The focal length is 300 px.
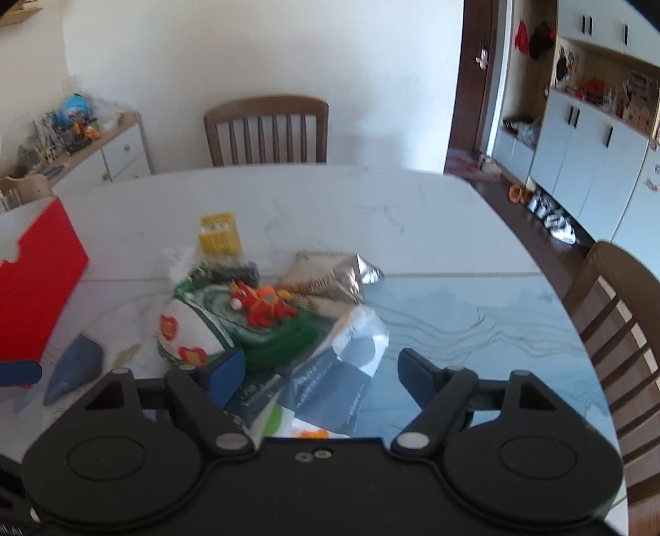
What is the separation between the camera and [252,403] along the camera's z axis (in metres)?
0.21

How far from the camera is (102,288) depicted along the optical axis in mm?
300

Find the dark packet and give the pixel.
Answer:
[330, 388]

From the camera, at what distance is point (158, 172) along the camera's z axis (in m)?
1.15

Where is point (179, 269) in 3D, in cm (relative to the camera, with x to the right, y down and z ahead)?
(-13.3, -1.2, 26.1)

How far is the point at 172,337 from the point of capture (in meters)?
0.19

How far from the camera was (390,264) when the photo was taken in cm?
32.7

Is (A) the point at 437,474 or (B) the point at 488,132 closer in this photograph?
(A) the point at 437,474

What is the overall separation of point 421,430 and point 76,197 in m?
0.76

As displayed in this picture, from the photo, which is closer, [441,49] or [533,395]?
[533,395]

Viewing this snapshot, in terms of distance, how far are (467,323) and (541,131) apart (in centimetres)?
241.2

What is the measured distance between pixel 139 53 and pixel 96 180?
0.56m

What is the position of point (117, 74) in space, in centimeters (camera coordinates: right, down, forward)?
(-83.3, -83.7, 81.6)

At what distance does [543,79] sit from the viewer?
176.0 cm

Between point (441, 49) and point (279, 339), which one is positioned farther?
point (441, 49)

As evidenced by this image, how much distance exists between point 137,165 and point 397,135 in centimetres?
106.1

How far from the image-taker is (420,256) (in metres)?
0.34

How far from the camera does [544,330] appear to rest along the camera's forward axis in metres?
0.26
